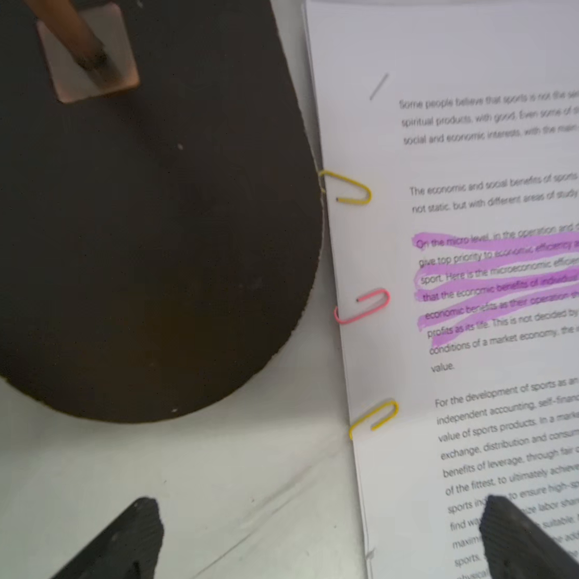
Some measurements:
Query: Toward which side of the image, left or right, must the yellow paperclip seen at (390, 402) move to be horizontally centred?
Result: Left
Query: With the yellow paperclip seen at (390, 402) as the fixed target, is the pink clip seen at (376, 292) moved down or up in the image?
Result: Down
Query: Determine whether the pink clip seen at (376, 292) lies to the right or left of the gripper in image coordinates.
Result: Right
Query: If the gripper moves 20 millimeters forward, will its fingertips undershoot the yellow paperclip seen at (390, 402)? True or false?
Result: True
